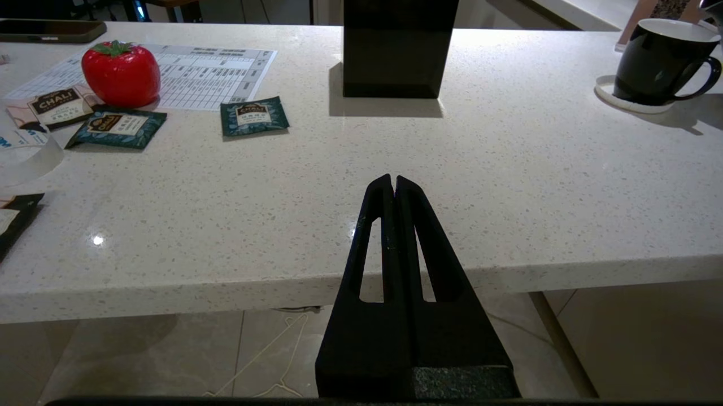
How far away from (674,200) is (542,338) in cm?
90.4

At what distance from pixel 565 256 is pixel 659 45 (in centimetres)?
34.9

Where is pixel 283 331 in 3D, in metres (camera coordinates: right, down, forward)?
(-0.237, 0.380, 1.136)

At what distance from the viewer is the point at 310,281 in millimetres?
274

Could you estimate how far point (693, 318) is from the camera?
0.696m

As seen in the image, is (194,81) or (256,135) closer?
(256,135)

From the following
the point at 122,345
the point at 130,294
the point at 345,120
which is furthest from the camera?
the point at 122,345

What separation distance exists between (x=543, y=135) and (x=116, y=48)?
501 mm

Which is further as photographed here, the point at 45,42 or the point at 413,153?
the point at 45,42

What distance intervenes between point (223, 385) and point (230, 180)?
0.880 m

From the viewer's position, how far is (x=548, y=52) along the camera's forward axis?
2.150ft

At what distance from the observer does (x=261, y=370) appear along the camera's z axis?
3.431ft

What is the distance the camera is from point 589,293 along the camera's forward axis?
3.157 ft

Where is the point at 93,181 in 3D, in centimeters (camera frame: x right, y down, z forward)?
(-24.9, -2.7, 34.0)

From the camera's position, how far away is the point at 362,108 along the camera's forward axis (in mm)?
467

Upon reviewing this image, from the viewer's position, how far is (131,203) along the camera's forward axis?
32.2 cm

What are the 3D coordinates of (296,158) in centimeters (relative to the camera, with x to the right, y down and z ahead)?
(-6.5, -5.3, 38.0)

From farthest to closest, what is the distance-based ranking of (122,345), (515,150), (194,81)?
(122,345) → (194,81) → (515,150)

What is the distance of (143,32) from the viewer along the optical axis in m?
0.640

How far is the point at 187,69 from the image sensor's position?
1.736ft

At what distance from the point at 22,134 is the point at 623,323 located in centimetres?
113.9

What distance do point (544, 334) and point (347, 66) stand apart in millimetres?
1064

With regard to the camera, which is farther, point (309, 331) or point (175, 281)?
point (309, 331)
